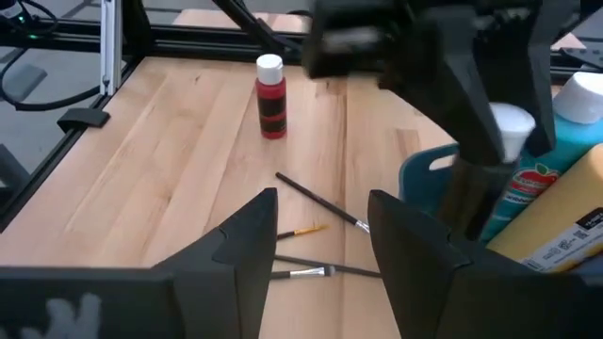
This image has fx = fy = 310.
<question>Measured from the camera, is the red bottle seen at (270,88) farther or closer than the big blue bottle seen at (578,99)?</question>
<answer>Farther</answer>
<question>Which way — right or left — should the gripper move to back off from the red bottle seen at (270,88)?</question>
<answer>Right</answer>
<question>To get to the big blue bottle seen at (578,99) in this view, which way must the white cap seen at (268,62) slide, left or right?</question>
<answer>Right</answer>
